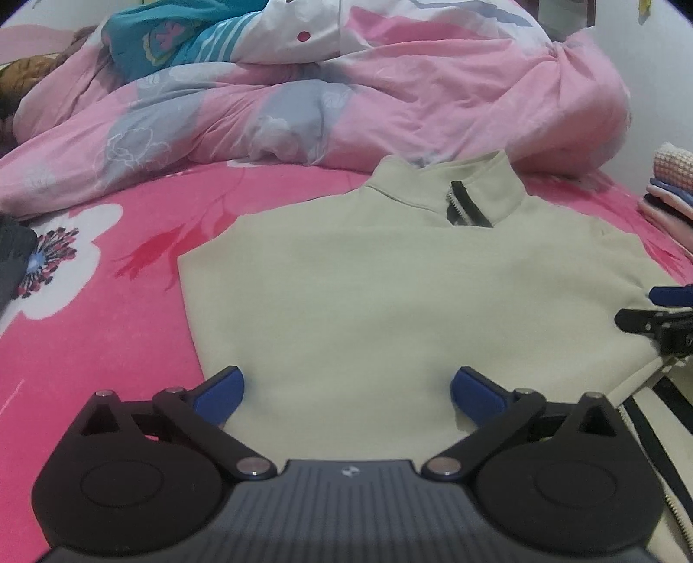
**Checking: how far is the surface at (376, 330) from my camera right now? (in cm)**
15.7

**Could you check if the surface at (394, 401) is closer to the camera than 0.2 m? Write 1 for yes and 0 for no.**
1

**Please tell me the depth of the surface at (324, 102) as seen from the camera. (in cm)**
38.8

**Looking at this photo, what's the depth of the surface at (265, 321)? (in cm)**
15.9

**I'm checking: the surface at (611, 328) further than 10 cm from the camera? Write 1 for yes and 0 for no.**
1

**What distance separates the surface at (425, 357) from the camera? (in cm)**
15.0

